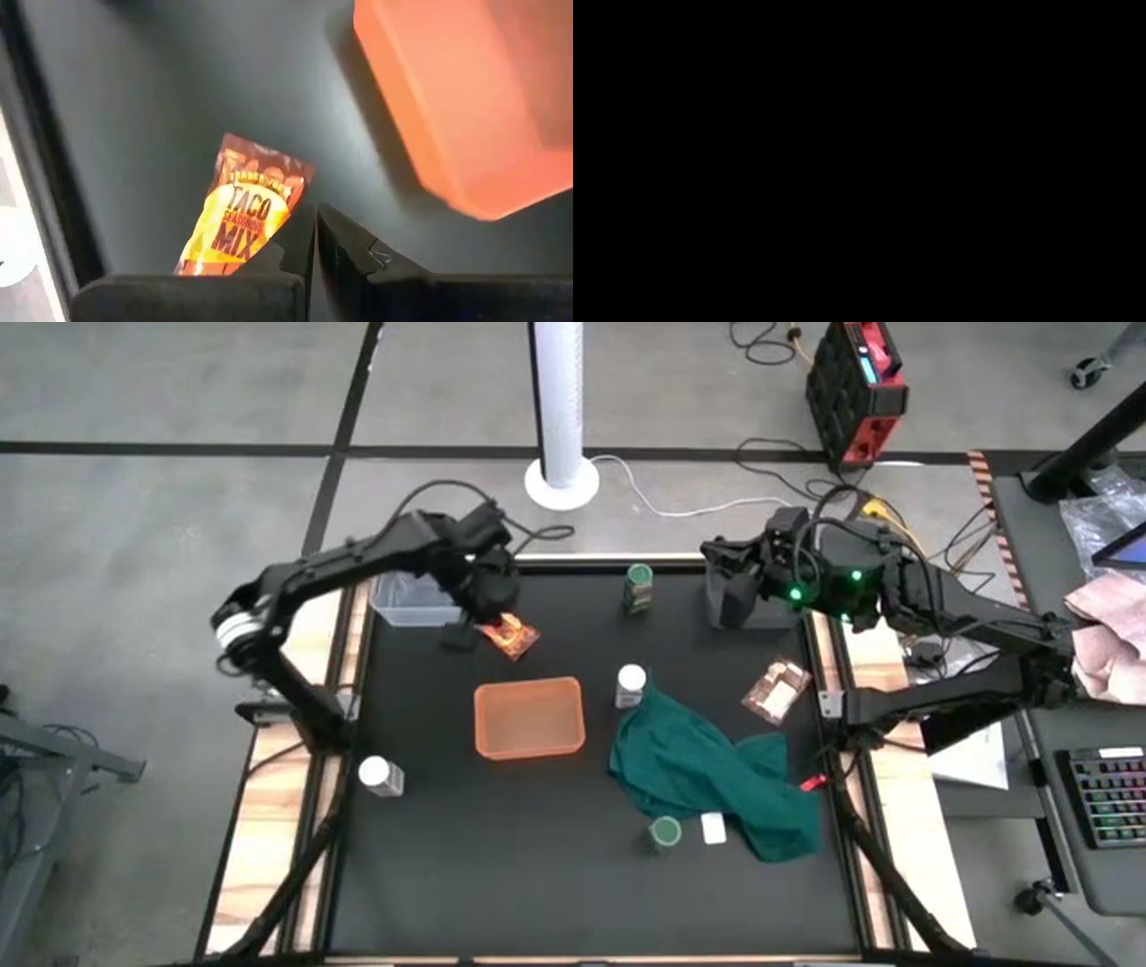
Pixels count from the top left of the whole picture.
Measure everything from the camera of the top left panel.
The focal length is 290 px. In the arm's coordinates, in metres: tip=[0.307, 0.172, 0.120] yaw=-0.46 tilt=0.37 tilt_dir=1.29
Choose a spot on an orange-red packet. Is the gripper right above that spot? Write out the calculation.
Orange-red packet: at (240, 214)
Where the gripper would land: (312, 188)
Error right in the image ≈ -0.056 m
Error up in the image ≈ -0.019 m
Image right, in the arm's axes = (cos(yaw), sin(yaw)) = (cos(-0.46), sin(-0.46)) = (0.896, -0.444)
Image up, in the arm's axes = (-sin(yaw), cos(yaw)) = (0.444, 0.896)
Move = error right × image right + error up × image up = -0.056 × (0.896, -0.444) + (-0.019) × (0.444, 0.896) = (-0.059, 0.008) m
New position = tip + move = (0.307, 0.172) + (-0.059, 0.008) = (0.248, 0.180) m
Distance to move = √((-0.059)² + 0.008²) = 0.060 m
Lined up (within 0.02 m)? 0.060 ≥ 0.02, so no
